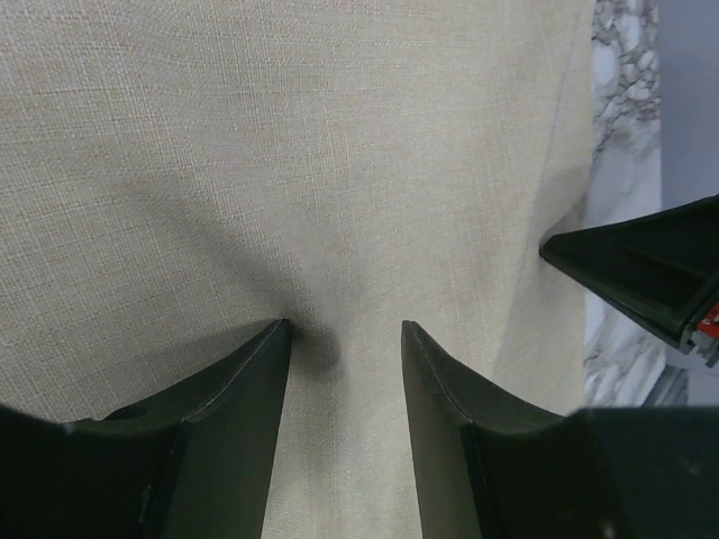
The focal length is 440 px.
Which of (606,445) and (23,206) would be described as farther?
(23,206)

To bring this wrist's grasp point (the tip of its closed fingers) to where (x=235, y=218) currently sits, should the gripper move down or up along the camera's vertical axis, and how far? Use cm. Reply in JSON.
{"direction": "up", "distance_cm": 3.6}

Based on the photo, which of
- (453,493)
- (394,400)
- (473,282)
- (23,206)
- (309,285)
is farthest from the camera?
(473,282)

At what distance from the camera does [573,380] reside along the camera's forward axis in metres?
0.317

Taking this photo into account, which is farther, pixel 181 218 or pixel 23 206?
pixel 181 218

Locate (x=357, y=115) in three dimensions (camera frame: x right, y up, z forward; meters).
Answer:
(-0.002, 0.058, 0.159)

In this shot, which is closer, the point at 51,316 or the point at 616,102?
the point at 51,316

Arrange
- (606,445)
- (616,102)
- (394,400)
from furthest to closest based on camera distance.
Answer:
(616,102) → (394,400) → (606,445)

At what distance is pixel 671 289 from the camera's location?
19.8 cm

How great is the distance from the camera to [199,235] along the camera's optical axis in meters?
0.129

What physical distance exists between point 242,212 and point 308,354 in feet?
0.189

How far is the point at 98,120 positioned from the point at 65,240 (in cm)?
3.1

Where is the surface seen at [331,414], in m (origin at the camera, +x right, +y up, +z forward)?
(-0.012, -0.055, 0.174)

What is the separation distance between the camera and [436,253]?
0.652 feet

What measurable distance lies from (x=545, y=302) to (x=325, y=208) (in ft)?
0.575

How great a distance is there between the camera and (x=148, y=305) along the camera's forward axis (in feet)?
0.407

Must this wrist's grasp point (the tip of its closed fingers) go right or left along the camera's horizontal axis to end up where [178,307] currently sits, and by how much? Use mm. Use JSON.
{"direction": "left", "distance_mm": 48}

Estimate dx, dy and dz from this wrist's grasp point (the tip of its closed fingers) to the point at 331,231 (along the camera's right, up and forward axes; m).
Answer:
(-0.005, 0.034, 0.011)

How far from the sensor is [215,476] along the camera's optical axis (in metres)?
0.075

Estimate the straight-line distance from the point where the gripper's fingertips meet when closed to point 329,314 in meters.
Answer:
0.017

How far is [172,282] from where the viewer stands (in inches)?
5.01

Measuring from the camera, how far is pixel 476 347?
0.229m

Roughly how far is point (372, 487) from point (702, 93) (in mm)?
380

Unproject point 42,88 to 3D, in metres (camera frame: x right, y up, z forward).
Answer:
(-0.073, 0.043, 0.100)

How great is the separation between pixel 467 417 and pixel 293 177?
10.3 cm

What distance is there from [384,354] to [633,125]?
0.264 m

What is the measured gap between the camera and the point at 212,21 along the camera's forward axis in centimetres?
12.1
